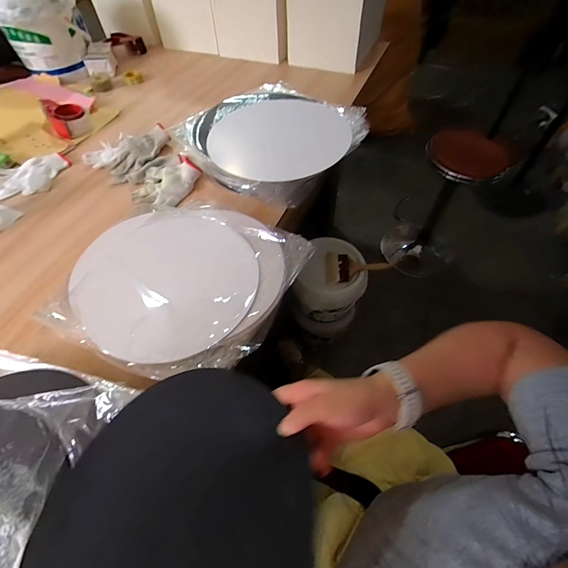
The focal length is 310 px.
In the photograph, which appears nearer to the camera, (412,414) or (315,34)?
(412,414)

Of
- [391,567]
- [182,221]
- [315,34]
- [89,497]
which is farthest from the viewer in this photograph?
[315,34]

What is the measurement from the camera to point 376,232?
177.5 cm

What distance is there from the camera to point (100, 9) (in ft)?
4.183

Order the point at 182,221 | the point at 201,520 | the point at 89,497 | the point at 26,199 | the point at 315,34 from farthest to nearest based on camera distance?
the point at 315,34 → the point at 26,199 → the point at 182,221 → the point at 201,520 → the point at 89,497

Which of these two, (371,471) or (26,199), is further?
(26,199)

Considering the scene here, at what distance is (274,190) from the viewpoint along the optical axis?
610 mm

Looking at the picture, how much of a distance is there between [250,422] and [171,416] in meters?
0.137

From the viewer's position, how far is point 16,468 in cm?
36.3

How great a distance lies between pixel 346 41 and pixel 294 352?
115.5 cm

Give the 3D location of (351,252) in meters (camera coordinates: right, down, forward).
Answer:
(0.232, -0.108, 1.054)

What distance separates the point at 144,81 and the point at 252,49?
42.8 centimetres

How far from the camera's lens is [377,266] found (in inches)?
38.31

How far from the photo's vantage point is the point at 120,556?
1.339 ft

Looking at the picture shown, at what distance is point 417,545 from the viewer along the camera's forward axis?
0.831 ft

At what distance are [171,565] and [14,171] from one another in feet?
3.107

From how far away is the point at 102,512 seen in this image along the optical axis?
420mm

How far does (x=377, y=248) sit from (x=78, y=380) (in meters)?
1.529

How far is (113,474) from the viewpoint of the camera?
44.9 centimetres

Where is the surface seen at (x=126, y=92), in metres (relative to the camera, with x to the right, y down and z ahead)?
(-0.545, -0.664, 1.067)

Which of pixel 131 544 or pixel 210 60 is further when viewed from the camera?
pixel 210 60

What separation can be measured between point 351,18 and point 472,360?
1.168 m

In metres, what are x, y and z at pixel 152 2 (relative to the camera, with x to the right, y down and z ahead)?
(-0.509, -1.092, 1.196)
